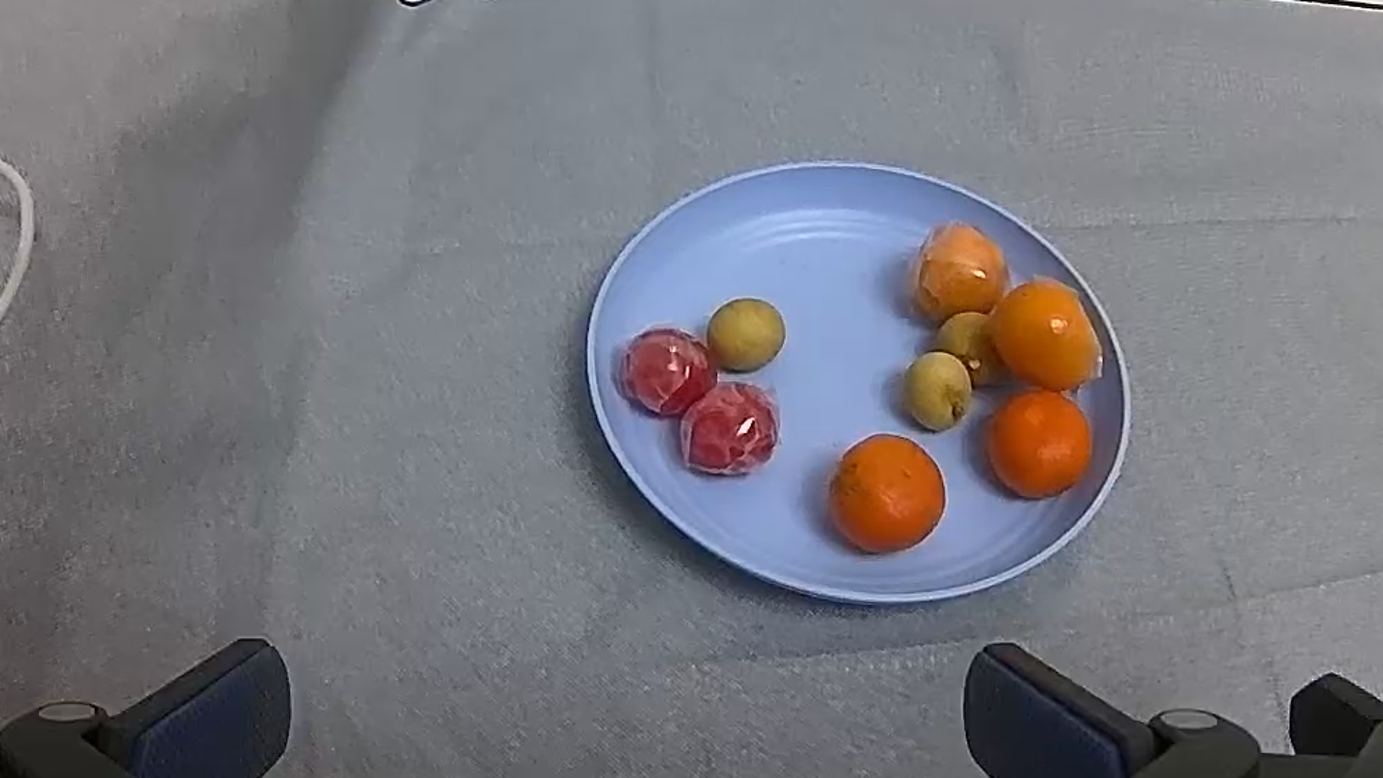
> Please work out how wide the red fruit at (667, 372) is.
3.2cm
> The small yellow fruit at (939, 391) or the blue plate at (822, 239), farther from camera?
the blue plate
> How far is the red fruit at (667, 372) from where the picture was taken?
36.6cm
